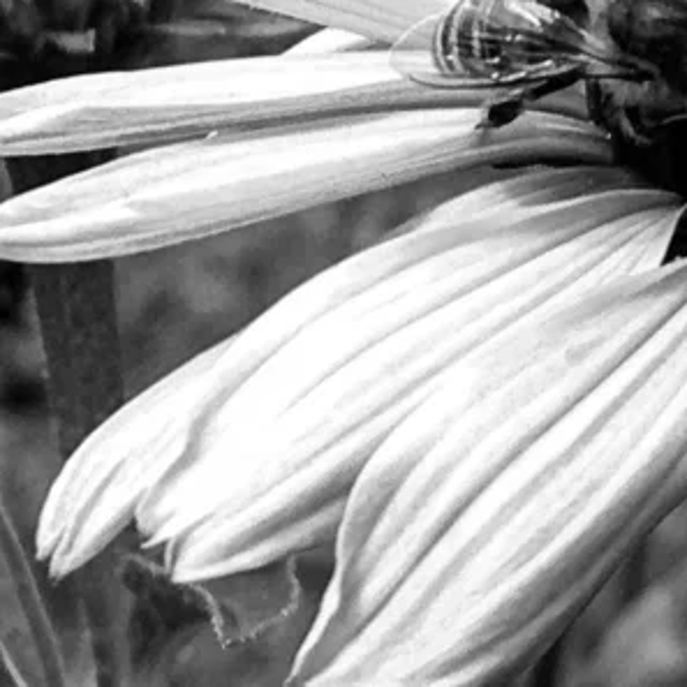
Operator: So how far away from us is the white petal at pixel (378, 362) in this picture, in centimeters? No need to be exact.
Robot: Roughly 13 centimeters from the viewpoint.
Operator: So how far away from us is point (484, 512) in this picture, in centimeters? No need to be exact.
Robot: Roughly 12 centimeters from the viewpoint.
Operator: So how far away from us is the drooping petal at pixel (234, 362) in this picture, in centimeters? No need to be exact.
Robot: Roughly 13 centimeters from the viewpoint.
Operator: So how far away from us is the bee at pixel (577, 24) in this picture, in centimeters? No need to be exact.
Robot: Roughly 14 centimeters from the viewpoint.
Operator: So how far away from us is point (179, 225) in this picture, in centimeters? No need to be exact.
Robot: Roughly 14 centimeters from the viewpoint.
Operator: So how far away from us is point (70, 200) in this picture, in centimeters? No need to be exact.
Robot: Roughly 14 centimeters from the viewpoint.
